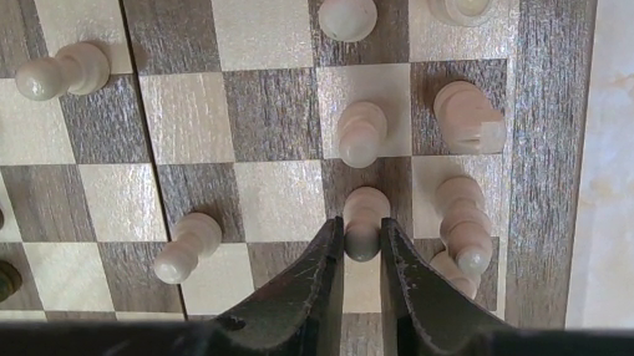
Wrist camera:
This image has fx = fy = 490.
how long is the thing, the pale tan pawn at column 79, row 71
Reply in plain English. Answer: I'd say 1.1 inches.
